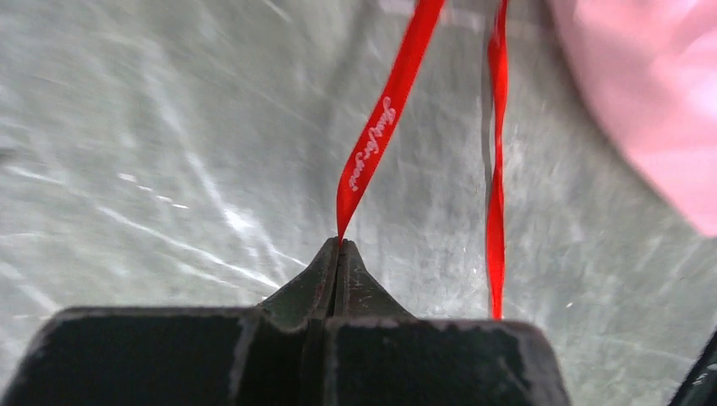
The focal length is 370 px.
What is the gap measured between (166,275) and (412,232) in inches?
5.43

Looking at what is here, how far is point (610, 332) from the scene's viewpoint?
0.657ft

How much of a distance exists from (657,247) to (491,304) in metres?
0.086

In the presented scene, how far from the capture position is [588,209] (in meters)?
0.178

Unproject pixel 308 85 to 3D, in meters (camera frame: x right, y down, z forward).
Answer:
(-0.022, -0.055, 0.165)

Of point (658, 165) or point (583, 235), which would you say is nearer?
point (658, 165)

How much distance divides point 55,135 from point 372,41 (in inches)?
6.38

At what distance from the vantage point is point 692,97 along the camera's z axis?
111 mm

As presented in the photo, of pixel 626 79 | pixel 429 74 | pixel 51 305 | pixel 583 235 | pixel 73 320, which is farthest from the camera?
pixel 51 305

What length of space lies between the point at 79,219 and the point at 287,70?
0.139 metres

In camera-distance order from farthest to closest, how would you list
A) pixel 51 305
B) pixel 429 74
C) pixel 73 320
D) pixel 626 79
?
1. pixel 51 305
2. pixel 429 74
3. pixel 626 79
4. pixel 73 320

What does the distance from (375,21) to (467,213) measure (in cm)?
9.9

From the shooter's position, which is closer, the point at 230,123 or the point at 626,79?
the point at 626,79

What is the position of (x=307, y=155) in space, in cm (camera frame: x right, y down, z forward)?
(-2.4, -2.4, 17.6)

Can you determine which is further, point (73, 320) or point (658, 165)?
point (658, 165)

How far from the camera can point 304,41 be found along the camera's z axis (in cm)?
15.9

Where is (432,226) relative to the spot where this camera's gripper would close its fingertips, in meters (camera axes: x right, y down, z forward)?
(0.044, -0.007, 0.035)

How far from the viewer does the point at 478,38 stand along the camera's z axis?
15.5 cm

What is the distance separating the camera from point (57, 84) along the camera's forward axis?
0.560ft

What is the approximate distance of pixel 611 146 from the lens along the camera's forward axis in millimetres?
167

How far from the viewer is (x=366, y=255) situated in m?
0.192

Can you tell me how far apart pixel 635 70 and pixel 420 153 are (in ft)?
0.277

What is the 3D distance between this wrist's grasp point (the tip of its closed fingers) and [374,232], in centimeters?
4.1

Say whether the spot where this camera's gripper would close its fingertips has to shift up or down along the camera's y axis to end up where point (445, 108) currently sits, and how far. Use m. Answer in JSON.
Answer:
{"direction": "up", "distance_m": 0.061}

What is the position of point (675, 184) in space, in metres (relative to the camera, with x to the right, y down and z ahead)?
(0.124, -0.008, 0.141)

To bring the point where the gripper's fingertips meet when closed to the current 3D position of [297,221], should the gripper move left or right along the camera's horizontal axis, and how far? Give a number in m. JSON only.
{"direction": "left", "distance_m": 0.025}

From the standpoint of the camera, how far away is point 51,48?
0.166 metres
